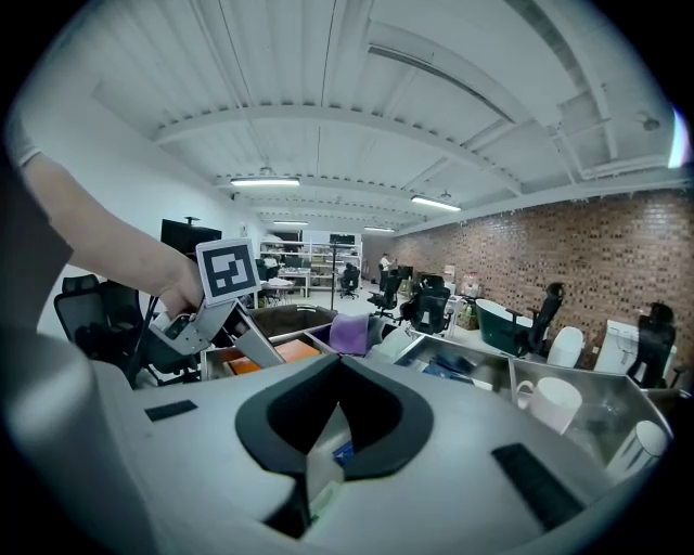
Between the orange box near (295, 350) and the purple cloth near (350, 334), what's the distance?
142 mm.
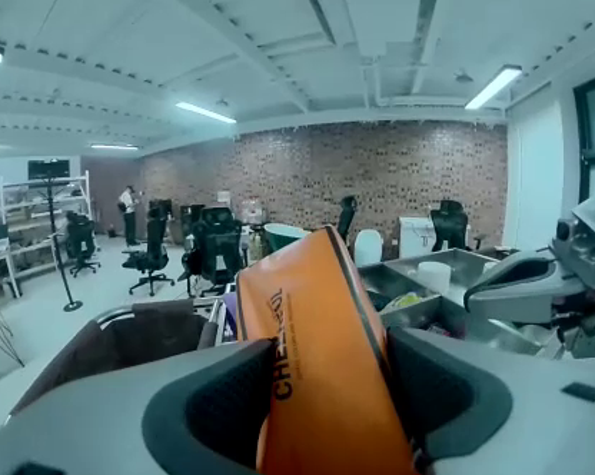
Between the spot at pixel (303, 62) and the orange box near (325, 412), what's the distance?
3076 mm.
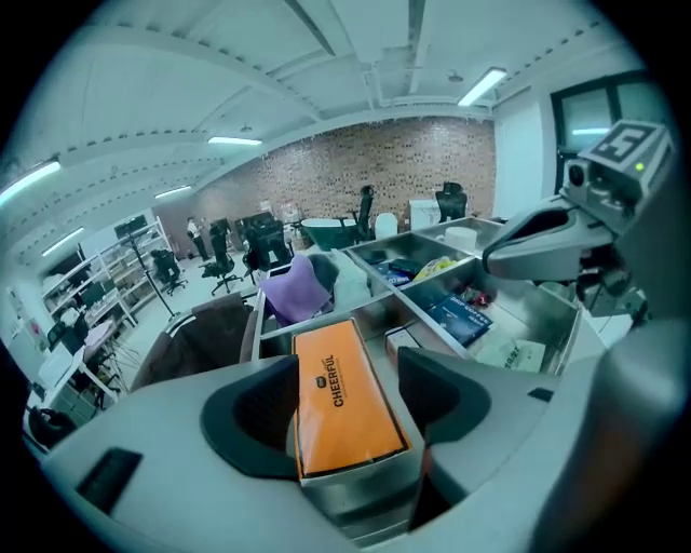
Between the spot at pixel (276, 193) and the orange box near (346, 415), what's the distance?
4339 mm.
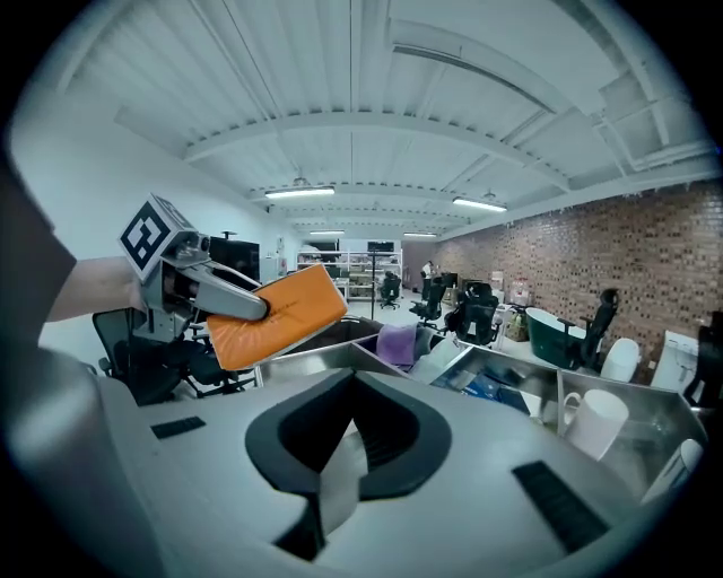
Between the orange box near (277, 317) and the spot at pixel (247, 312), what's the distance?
32 mm.
